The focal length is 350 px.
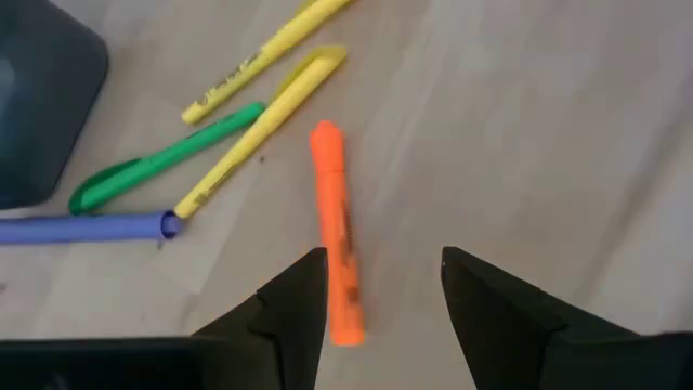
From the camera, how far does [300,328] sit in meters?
0.071

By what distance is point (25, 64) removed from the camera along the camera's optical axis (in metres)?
0.183

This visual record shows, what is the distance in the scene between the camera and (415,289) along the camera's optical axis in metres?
0.206

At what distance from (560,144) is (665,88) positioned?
6.5 cm

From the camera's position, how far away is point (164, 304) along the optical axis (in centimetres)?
22.1

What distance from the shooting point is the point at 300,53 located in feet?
0.713

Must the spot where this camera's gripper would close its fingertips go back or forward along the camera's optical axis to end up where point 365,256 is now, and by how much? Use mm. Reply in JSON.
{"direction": "forward", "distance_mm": 100}

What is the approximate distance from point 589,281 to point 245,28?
25.5cm

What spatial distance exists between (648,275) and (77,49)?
0.354m

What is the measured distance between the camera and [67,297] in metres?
0.228

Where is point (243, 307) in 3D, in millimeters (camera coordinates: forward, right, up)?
(69, -21, -21)

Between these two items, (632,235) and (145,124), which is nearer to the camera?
(632,235)

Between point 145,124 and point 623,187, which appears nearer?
point 623,187

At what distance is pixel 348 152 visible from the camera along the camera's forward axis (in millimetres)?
213

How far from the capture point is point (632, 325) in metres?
0.193

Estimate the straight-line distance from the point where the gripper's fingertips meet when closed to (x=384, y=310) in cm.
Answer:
10.9

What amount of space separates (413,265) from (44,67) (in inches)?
9.24

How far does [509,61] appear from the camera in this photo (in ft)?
0.671

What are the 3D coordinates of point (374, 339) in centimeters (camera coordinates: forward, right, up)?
(20.7, 1.5, -8.4)

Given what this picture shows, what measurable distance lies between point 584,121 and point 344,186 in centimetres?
14.2

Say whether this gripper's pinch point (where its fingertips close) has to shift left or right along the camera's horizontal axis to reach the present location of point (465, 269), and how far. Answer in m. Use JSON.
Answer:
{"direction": "right", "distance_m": 0.019}

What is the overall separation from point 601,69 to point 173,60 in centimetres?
26.0

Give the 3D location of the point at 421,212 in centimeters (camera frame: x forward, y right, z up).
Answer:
(20.7, 4.3, -0.8)

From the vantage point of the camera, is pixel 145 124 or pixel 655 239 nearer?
pixel 655 239

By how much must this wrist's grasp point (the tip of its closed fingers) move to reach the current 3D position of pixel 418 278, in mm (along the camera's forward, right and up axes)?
(96, 30, -28)
